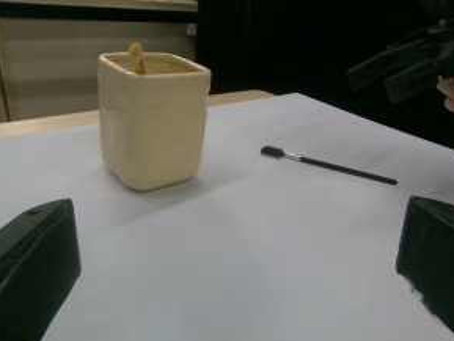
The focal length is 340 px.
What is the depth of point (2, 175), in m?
0.318
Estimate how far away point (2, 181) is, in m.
0.310
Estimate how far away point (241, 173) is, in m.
0.376
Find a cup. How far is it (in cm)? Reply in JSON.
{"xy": [153, 118], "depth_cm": 27.7}
